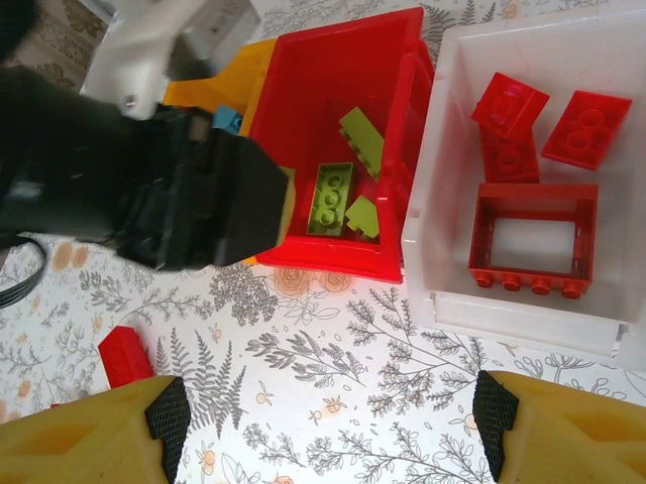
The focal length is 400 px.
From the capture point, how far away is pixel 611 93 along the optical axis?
24.3cm

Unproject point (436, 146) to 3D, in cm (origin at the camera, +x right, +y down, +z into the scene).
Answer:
(6.3, -5.4, 22.3)

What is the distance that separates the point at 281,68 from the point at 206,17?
0.495ft

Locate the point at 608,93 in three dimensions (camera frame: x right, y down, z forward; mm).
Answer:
(176, -93, 243)

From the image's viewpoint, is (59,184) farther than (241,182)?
No

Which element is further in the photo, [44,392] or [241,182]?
[44,392]

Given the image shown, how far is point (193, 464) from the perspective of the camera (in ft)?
1.061

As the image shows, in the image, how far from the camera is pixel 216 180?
15.7 cm

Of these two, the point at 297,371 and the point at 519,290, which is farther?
the point at 297,371

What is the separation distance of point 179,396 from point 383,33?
0.270 m

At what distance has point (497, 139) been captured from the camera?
10.33 inches

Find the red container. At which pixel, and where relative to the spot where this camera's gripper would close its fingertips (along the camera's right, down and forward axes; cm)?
(333, 264), offset (0.4, -1.9, 18.8)

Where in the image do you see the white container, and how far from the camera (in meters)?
[444, 202], 0.240 meters

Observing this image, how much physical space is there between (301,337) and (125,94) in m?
0.216

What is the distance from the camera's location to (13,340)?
50.1 cm

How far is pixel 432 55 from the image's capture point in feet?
1.118

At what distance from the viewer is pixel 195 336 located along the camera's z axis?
365 millimetres

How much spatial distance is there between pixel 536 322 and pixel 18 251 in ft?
2.177

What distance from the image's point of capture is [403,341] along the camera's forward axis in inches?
10.89
